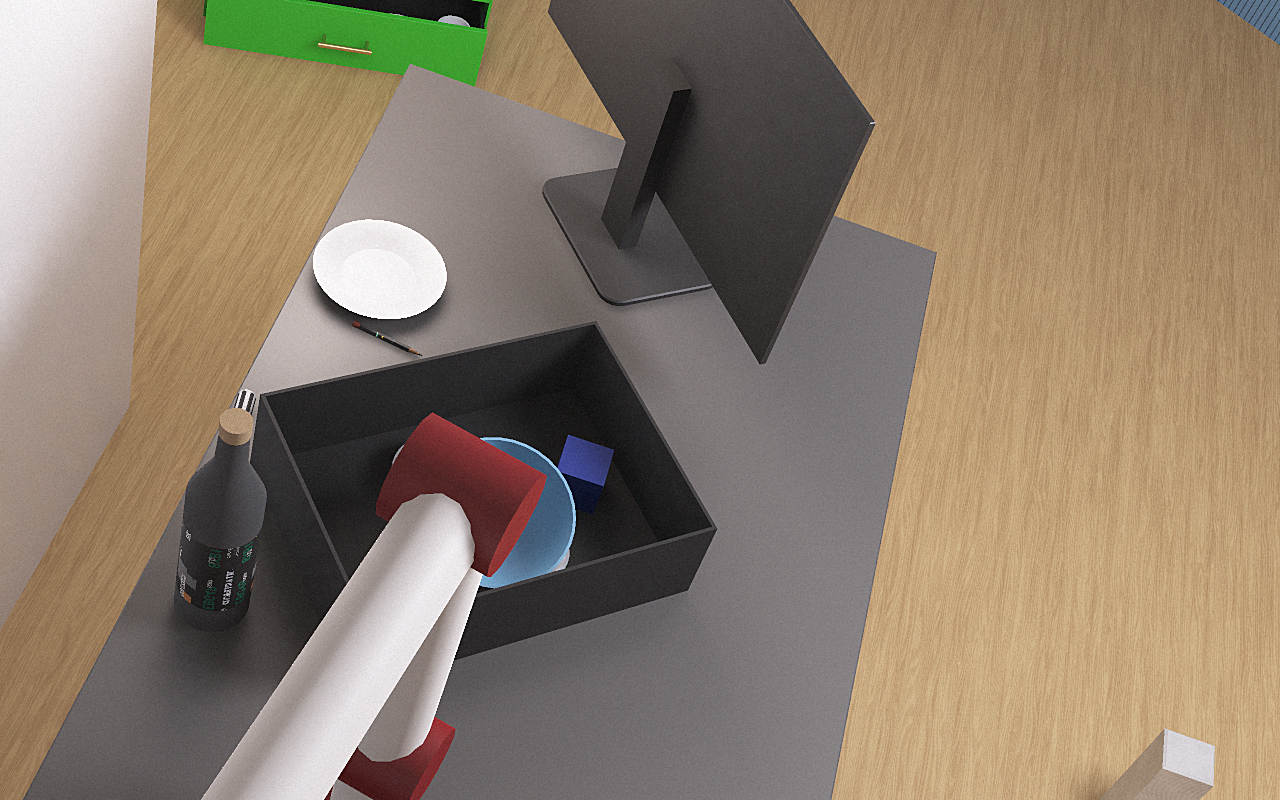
Of the plate @ [379, 269] and the spot at pixel [1087, 548], which sits deeper in the scene?
The spot at pixel [1087, 548], by depth.
What's the range from the camera to the block @ [585, 471], in feet?
Depth: 6.9 ft.
I want to know how far the spot at pixel [571, 400] is from the camera. Report lengths in feet.
It's 7.3 ft away.
How far does the bottle @ [221, 532] lie from the point of view of this shot, in feet?
About 5.9 ft from the camera.
How far is the pencil @ [384, 337] from where the picture was taken, in feet?
Around 7.3 ft.
What's the depth to the spot at pixel [610, 588], in feet?
About 6.6 ft from the camera.
